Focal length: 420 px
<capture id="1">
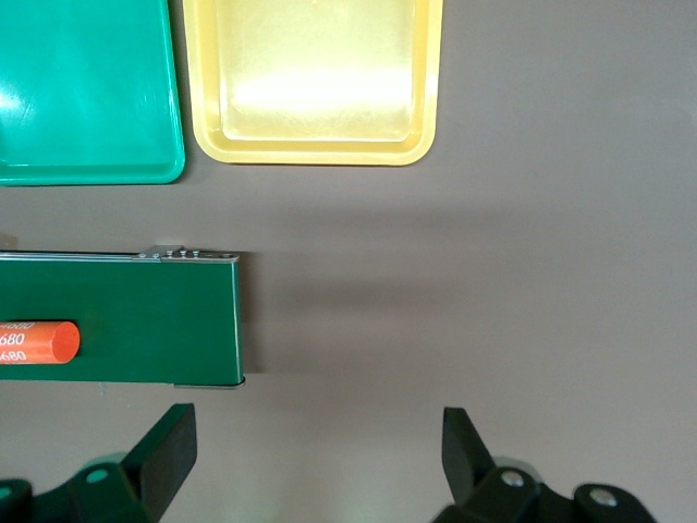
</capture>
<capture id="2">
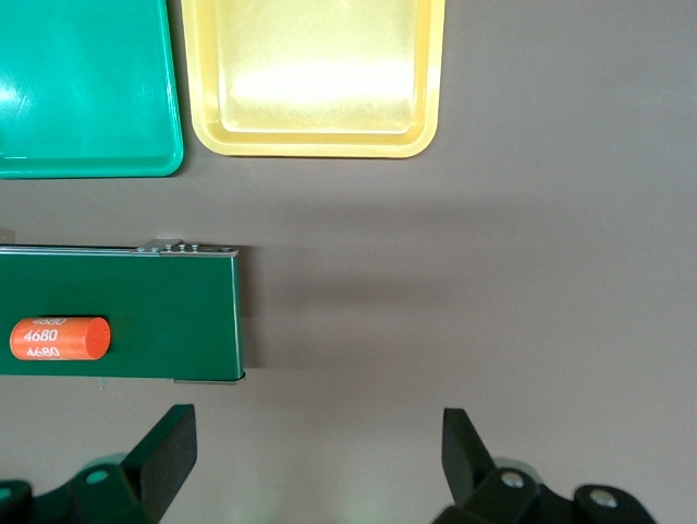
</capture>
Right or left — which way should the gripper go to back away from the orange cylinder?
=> Right
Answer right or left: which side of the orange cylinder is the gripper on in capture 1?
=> Right
